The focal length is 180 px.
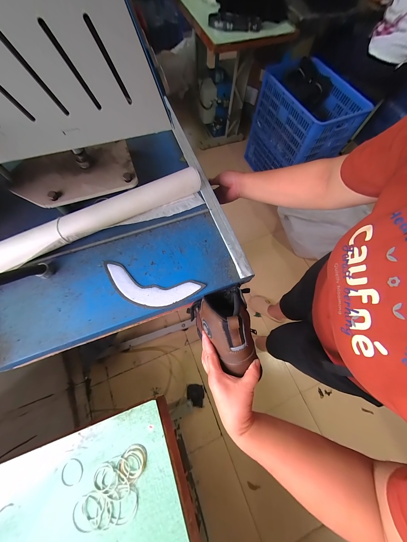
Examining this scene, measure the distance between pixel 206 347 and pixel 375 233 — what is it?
0.313 metres

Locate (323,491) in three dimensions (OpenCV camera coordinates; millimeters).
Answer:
(155, 287, 235)

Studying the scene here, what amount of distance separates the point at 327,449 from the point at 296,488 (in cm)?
6.9

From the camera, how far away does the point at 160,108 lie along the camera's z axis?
0.254 metres

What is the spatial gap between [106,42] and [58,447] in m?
0.651

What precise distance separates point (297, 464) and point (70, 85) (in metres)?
0.553

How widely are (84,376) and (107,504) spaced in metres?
0.885

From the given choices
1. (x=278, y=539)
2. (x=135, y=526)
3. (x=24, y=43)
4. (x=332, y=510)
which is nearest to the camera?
(x=24, y=43)

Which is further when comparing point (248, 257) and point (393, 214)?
point (248, 257)

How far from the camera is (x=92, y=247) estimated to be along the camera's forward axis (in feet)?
1.252

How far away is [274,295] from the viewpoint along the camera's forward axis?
4.342ft

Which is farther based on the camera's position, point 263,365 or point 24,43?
point 263,365

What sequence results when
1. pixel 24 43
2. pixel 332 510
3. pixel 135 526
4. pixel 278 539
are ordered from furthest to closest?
pixel 278 539, pixel 135 526, pixel 332 510, pixel 24 43

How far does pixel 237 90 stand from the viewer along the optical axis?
1370mm

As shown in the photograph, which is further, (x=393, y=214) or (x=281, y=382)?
(x=281, y=382)

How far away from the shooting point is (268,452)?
0.261 metres

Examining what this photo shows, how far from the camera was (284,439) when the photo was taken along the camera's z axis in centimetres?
27.4

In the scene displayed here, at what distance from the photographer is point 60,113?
0.729 ft

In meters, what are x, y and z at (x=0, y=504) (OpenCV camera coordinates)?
(-0.381, 0.439, 0.340)

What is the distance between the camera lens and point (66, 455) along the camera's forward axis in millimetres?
365

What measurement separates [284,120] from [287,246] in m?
0.833

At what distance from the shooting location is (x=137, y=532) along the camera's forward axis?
1.095 ft

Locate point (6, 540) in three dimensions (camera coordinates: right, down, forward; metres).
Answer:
(-0.350, 0.481, 0.322)
